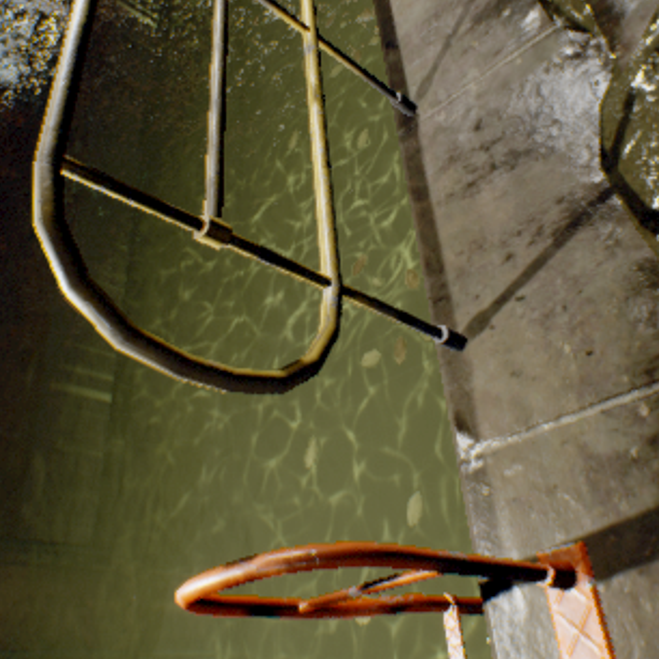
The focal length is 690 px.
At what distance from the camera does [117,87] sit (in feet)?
51.8

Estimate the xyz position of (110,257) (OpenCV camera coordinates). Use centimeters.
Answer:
(-427, -153, 1375)

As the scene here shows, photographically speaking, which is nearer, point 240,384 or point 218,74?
point 240,384

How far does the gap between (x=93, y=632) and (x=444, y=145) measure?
870cm

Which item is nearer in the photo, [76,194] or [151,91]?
[76,194]

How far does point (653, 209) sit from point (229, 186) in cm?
1268

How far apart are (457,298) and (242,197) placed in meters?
11.8

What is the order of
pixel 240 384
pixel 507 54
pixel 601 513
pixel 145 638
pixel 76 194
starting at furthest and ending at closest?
pixel 76 194, pixel 145 638, pixel 507 54, pixel 601 513, pixel 240 384

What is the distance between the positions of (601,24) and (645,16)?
0.45ft

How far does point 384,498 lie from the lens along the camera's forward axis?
917 cm

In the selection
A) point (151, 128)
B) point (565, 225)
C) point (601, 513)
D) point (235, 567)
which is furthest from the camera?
point (151, 128)

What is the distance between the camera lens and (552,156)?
2.04 meters

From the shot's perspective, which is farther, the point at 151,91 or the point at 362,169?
the point at 151,91

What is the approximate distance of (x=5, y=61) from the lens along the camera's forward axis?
1375 cm

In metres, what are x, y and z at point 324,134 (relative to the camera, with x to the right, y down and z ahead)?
(-0.02, -0.59, 1.98)

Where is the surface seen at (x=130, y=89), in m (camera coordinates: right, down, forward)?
(-4.77, -5.82, 15.99)

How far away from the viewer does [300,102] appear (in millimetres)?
13179

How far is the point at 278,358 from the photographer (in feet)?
36.9

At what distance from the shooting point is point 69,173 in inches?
51.0

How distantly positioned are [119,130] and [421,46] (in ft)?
46.4

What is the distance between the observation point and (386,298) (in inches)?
389

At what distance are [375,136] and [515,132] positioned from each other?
951 centimetres

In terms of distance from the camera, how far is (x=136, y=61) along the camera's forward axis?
16.3m
